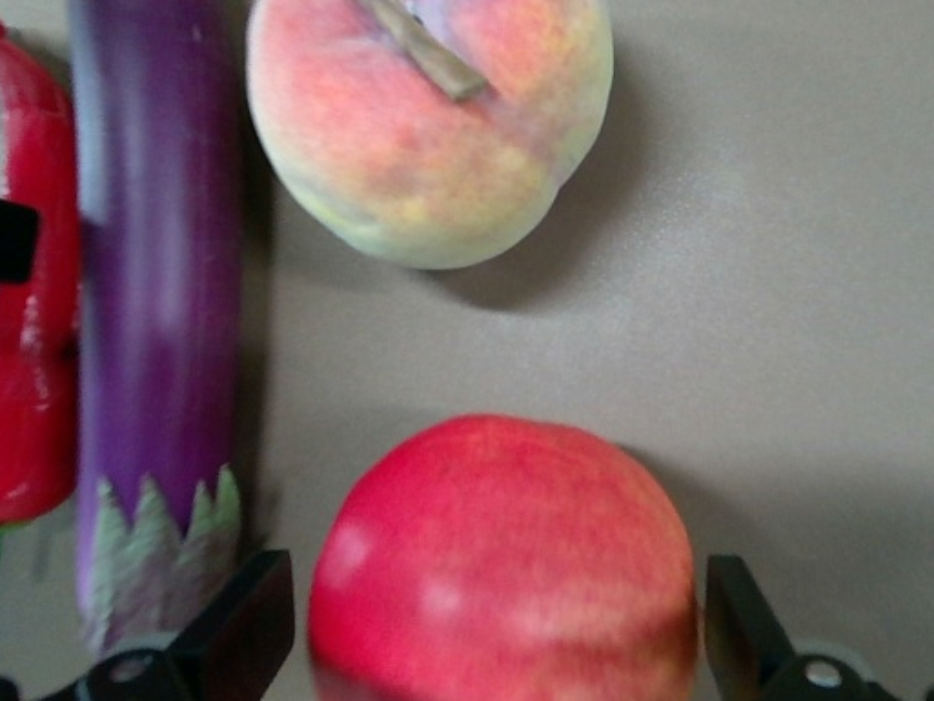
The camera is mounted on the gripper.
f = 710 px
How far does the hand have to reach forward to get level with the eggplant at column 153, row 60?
0.032m.
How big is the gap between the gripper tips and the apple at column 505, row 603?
0.051m.
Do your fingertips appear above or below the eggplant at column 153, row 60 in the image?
Below.
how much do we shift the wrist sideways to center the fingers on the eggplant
0.092m left.
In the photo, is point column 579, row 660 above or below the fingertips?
Below.
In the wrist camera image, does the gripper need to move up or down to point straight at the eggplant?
Up.
